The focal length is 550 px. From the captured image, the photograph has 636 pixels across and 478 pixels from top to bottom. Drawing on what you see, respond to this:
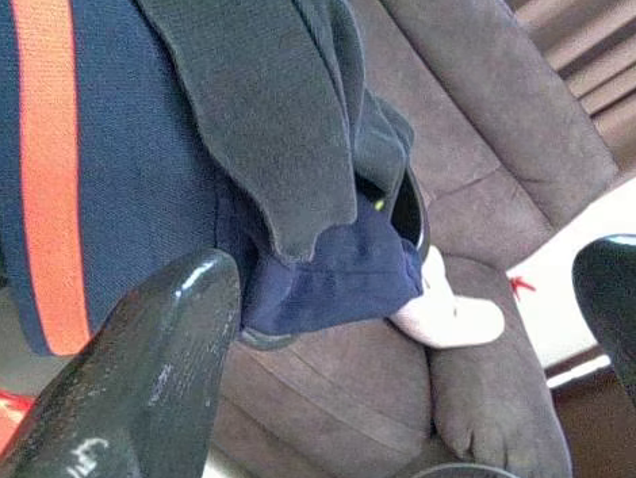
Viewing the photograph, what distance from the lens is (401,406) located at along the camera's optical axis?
87.4 centimetres

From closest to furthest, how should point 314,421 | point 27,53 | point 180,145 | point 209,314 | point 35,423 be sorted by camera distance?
point 35,423
point 209,314
point 27,53
point 180,145
point 314,421

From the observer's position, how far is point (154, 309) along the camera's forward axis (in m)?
0.071

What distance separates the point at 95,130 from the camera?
129mm

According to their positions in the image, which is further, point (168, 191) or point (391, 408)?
point (391, 408)

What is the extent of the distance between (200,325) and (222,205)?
89 millimetres

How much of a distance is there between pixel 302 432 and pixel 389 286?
0.684 m

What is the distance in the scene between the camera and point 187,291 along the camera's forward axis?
0.249ft

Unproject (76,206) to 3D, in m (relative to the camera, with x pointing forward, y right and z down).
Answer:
(0.132, -0.058, -0.008)

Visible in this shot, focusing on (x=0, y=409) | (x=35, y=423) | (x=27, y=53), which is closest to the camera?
(x=35, y=423)

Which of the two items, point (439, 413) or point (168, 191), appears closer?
point (168, 191)

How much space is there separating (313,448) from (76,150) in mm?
832

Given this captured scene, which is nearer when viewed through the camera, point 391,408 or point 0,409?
point 0,409

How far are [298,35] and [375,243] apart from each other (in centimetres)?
10.3

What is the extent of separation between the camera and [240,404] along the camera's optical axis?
0.853 meters

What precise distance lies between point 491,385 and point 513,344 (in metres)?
0.122

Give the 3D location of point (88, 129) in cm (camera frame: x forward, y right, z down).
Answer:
(12.8, -5.3, -2.6)

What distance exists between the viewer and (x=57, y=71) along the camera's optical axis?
0.120m

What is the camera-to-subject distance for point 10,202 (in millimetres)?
123

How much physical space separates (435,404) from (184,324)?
0.916 m

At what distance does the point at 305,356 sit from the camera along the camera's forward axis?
0.799m

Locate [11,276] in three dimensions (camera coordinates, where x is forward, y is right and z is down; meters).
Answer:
(0.130, -0.073, 0.009)

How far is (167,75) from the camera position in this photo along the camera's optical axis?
140mm
